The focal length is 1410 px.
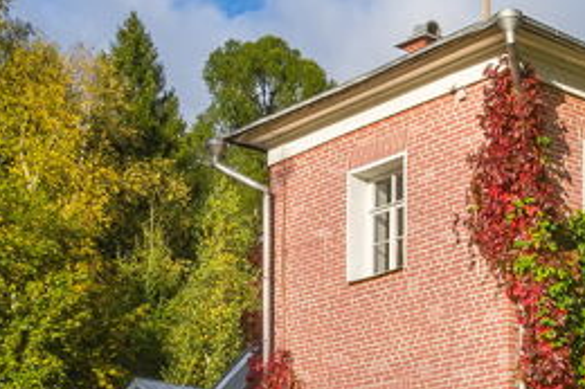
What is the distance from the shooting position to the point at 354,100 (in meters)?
16.9

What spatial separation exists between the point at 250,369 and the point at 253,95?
3275cm

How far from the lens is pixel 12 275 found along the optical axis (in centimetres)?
3786

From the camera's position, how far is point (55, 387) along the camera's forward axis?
37.5 m

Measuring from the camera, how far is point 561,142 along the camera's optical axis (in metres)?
15.5

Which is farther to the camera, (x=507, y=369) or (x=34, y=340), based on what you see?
(x=34, y=340)

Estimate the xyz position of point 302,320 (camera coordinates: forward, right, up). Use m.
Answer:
(17.34, 0.12, -1.56)

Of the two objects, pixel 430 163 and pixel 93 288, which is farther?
pixel 93 288

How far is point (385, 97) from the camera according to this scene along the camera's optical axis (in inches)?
654

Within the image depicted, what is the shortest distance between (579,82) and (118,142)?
30.1 m

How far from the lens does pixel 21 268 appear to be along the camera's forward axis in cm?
3770

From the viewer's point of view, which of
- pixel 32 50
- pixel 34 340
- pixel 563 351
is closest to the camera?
pixel 563 351

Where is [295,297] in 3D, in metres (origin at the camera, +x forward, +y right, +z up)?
(17.54, 0.04, -1.29)

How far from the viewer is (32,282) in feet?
123

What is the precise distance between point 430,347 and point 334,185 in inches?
110

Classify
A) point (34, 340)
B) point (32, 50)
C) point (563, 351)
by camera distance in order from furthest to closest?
point (32, 50) > point (34, 340) > point (563, 351)

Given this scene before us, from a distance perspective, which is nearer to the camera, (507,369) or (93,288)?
(507,369)

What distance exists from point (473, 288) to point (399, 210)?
1953mm

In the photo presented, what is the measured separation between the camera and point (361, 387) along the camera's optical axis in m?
16.2

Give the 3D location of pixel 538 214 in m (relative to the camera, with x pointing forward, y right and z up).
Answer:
(14.68, 2.58, -0.21)

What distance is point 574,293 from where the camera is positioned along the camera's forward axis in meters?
14.7

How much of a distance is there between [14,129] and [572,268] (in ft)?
98.7

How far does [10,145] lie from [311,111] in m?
25.6
